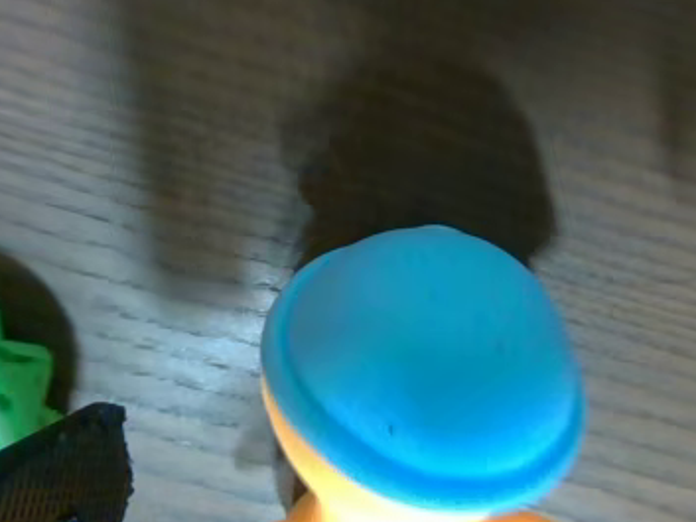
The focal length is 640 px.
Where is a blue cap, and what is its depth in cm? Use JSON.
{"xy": [420, 369], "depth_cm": 9.2}
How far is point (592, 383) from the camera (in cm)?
14.8
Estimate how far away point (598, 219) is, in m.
0.136
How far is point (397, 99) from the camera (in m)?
0.125
